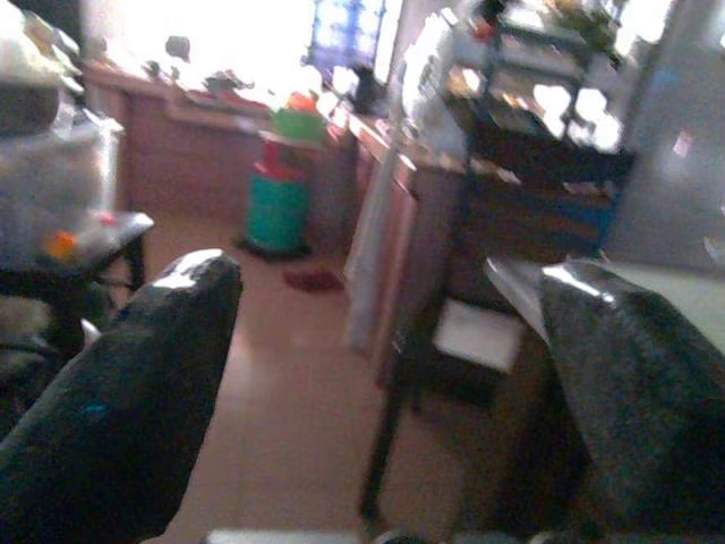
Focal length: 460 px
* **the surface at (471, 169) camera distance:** 42.5 inches.
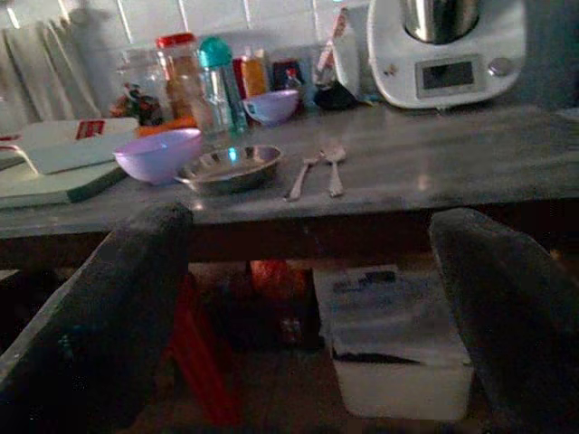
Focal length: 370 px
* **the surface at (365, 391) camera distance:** 35.1 inches.
